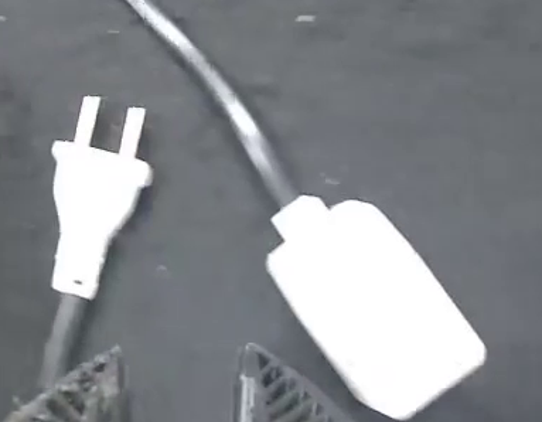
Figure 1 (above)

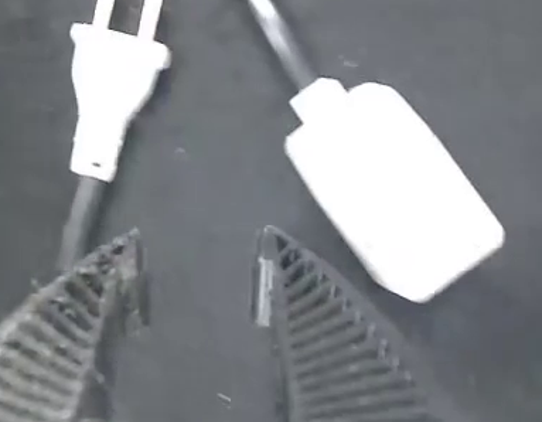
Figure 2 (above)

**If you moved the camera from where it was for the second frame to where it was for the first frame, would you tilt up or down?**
Up

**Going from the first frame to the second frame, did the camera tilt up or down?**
Down

